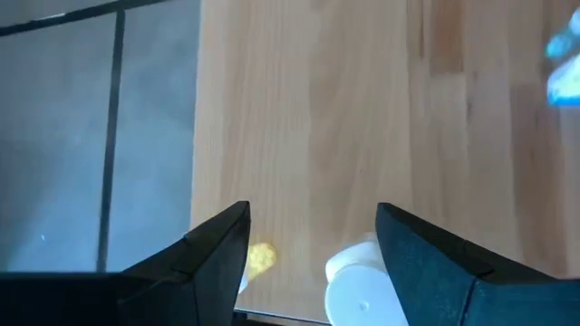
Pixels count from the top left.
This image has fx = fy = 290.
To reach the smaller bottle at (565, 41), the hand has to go right.
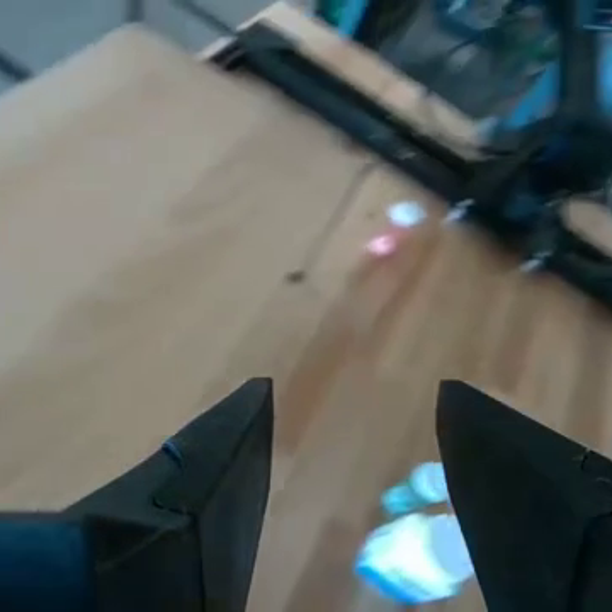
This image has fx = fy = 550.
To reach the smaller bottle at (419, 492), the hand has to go right.
